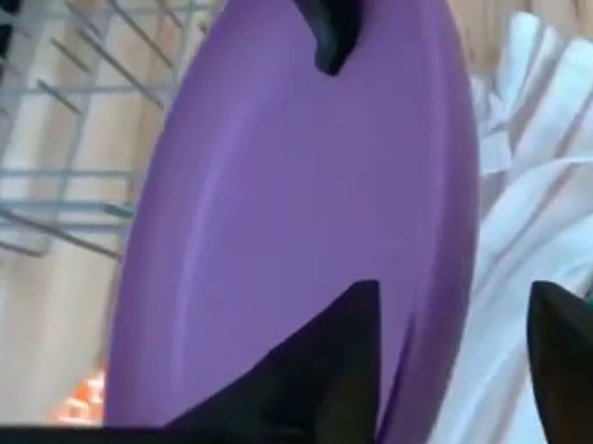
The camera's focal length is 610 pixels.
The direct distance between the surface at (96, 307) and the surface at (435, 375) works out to 39.4 centimeters.
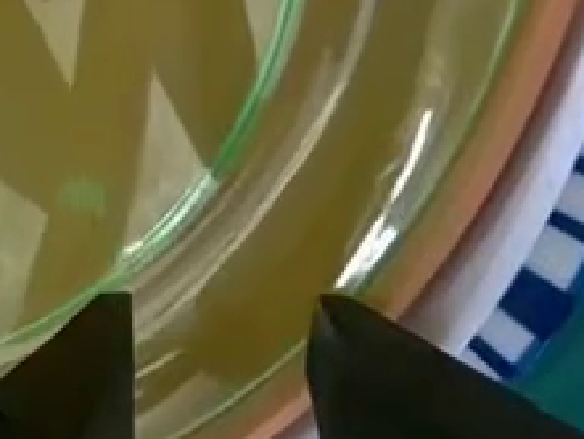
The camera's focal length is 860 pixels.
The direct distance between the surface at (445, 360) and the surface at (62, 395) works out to 3.8 centimeters.
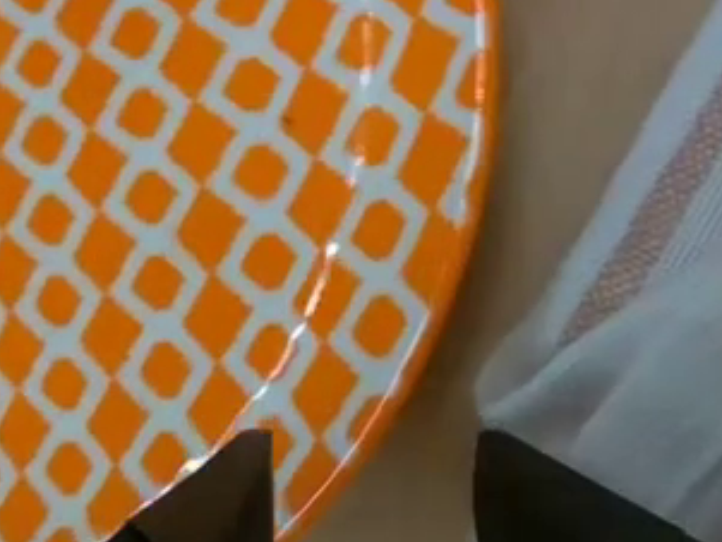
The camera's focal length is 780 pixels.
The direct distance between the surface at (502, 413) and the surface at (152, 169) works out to 8.1 centimeters.
